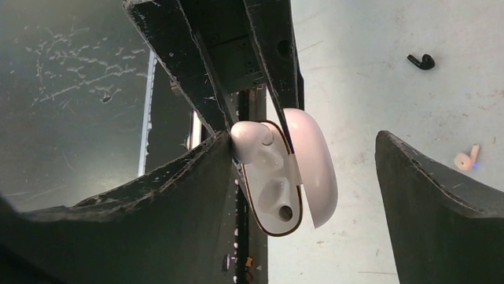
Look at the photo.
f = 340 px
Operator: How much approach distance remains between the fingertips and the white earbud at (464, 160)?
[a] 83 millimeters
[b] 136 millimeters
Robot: a
